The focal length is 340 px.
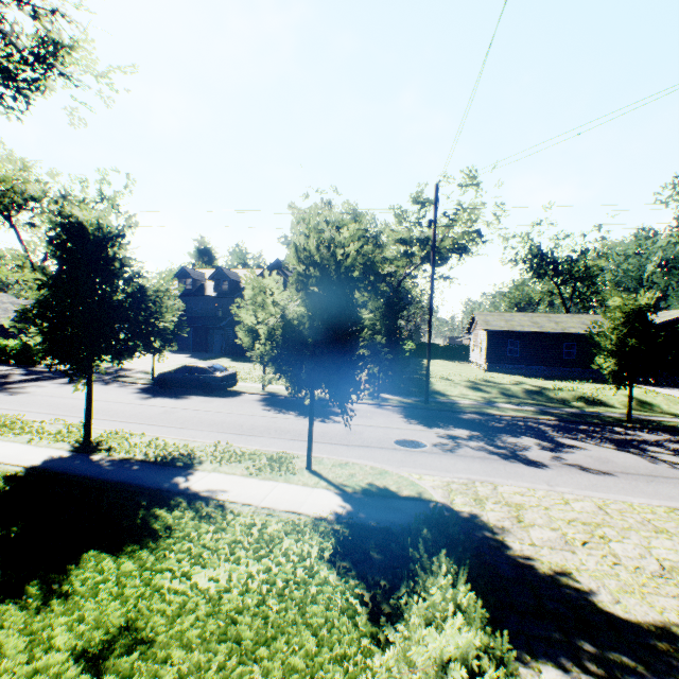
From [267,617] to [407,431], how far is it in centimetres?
1005

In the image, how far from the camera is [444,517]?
5.72 meters

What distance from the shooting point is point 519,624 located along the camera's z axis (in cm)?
402

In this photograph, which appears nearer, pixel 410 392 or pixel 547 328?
pixel 410 392

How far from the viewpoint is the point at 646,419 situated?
1712 centimetres

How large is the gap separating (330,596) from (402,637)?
1072 millimetres

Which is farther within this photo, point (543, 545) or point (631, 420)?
point (631, 420)

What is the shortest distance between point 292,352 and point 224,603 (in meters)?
4.48

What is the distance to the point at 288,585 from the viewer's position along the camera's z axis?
14.4ft

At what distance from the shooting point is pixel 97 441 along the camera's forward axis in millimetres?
9891

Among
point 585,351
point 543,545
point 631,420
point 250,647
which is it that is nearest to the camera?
point 250,647

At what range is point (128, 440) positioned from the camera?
10.2 meters

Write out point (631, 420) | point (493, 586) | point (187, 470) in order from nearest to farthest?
point (493, 586), point (187, 470), point (631, 420)

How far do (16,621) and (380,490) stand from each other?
19.6 feet

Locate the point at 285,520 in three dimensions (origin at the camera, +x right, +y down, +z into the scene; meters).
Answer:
(-0.99, 3.35, 6.29)

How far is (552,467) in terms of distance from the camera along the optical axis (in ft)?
32.4

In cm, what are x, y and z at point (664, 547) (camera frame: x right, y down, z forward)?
(573, 367, 598)

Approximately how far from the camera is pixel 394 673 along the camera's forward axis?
2994mm

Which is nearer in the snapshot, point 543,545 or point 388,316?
point 543,545

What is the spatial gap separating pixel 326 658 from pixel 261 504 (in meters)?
3.75

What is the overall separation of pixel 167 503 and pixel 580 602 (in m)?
6.84

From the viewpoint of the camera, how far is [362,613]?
4.08m

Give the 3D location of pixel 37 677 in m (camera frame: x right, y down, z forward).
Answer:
(-2.50, 2.80, 2.81)
